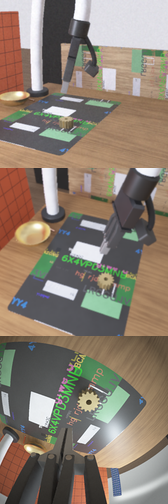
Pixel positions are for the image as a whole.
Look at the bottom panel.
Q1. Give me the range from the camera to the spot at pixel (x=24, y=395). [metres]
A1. 0.148 metres

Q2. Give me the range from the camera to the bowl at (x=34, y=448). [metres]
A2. 0.294 metres

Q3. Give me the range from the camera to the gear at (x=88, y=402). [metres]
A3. 0.160 metres

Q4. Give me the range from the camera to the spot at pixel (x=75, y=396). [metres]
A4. 0.163 metres

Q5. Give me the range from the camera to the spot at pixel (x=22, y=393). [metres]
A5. 0.145 metres

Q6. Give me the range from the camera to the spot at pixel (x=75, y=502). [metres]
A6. 0.320 metres

